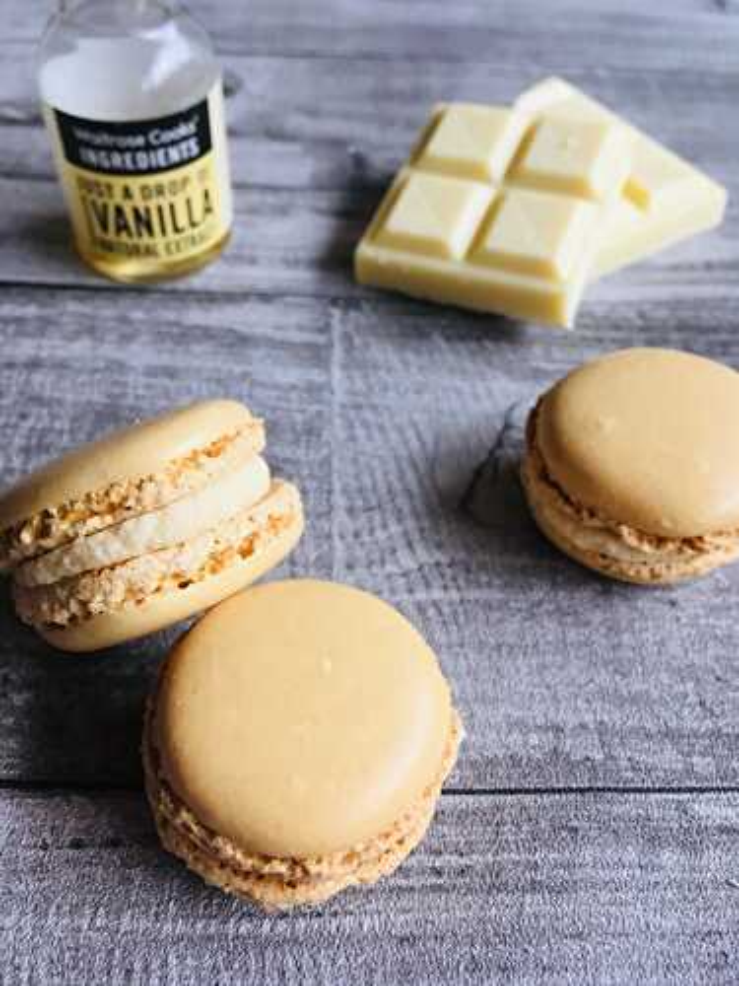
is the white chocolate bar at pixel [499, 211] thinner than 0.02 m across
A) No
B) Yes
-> A
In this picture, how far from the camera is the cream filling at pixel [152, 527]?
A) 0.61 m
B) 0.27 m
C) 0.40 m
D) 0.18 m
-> B
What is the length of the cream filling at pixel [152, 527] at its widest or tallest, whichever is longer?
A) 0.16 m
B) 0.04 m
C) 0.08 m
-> B
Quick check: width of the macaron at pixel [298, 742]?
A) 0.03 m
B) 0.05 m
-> B
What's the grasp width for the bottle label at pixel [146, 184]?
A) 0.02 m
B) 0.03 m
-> B
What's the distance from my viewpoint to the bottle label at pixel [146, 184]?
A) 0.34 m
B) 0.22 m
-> A
